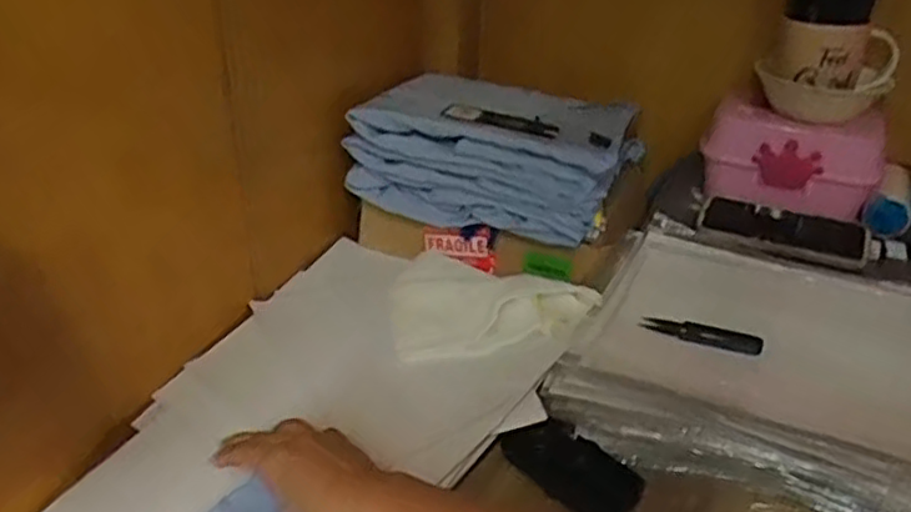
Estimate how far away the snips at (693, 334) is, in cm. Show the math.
Opposite edges: (642, 322), (763, 347)
True size ≈ 10.5 cm
Size in pixels = √((763 − 642)² + (347 − 322)²) = 124 px
Focal length ≈ 780 px
Depth = focal length × true size / size in pixels = 780 × 10.5 / 124 = 66.0 cm
